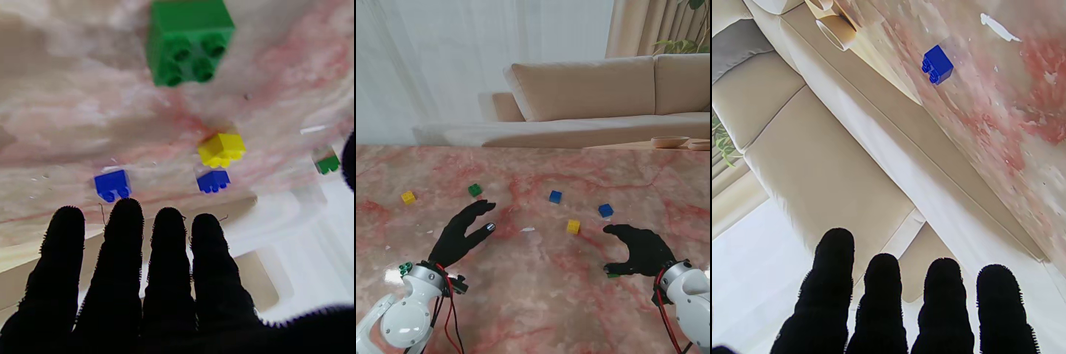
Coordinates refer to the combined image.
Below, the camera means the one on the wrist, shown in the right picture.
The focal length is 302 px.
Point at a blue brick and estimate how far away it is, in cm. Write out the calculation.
Location: (938, 64)
Edge pixels: (926, 51), (946, 79)
Apparent span = √((946 − 926)² + (79 − 51)²) = 34 px
Actual span ≈ 3.8 cm
Depth = focal length × actual span / apparent span = 302 × 3.8 / 34 = 33.8 cm
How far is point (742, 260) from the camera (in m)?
0.62
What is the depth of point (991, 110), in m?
0.33
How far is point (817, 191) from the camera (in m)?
0.61
